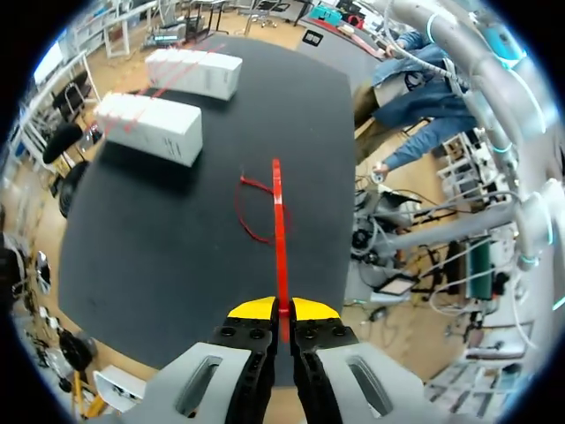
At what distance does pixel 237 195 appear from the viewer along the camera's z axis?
35.8cm

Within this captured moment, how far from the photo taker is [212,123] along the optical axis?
380 millimetres

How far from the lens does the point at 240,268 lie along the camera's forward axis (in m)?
0.326

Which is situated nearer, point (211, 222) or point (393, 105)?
point (211, 222)

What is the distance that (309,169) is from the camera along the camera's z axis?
1.433 feet

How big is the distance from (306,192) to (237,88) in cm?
37.0

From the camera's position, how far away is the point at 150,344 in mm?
219

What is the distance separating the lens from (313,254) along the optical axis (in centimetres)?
38.5

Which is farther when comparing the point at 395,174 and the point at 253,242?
the point at 395,174

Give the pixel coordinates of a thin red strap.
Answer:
(280, 225)

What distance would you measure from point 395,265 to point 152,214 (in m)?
1.579

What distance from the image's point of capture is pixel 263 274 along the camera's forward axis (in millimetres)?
338

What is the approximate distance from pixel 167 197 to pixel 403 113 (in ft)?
3.516

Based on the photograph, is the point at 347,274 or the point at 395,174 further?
the point at 395,174

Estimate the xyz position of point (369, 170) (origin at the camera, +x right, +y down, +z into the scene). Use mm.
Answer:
(815, -468, 1675)

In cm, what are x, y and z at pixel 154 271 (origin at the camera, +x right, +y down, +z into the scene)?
(-23.9, 9.6, 26.6)

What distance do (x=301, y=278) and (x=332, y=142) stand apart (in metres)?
0.375

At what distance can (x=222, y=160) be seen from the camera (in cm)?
36.6
